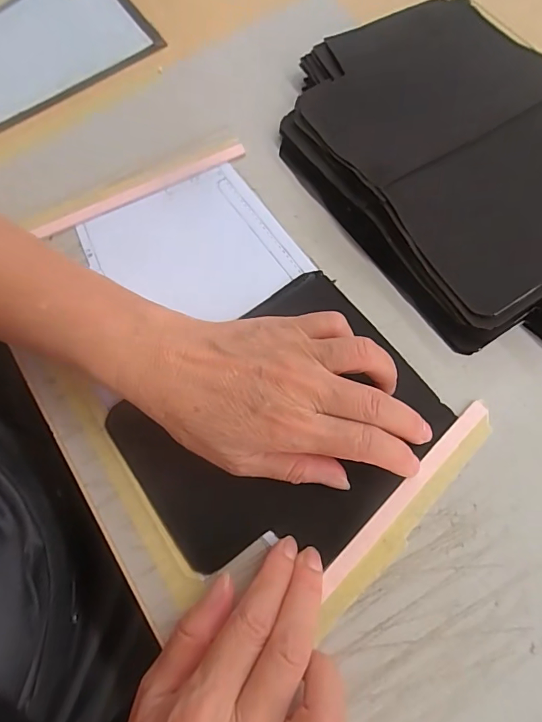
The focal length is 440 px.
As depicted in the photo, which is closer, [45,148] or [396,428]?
[396,428]

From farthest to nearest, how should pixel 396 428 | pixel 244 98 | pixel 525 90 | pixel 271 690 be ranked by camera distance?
pixel 244 98 > pixel 525 90 > pixel 396 428 > pixel 271 690

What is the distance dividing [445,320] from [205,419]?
0.161m

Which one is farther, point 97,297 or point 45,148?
point 45,148

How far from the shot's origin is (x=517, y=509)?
0.247 meters

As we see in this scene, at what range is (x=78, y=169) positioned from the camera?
361 mm

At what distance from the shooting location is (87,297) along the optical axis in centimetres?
24.3

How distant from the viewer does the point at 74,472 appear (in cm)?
28.6

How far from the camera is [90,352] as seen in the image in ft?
0.782

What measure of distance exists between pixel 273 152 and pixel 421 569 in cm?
30.4

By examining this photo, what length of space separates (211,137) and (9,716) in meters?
0.401

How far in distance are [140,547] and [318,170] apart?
273mm

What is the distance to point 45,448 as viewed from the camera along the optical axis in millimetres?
392

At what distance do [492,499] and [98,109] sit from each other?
41.5 cm

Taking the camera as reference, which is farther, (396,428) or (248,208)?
(248,208)

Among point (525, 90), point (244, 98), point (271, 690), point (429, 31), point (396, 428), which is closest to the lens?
point (271, 690)

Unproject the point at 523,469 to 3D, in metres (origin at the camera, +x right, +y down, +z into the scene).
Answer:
(0.151, 0.063, 0.252)

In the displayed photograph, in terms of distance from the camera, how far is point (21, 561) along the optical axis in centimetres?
32.6

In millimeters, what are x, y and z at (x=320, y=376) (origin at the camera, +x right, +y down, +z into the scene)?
(27, 7, 233)

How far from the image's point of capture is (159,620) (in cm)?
25.6

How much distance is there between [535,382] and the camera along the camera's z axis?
264mm

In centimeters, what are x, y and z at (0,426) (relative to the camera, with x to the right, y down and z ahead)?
(-21.7, 5.2, 38.8)

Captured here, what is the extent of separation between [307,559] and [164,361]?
0.130 meters
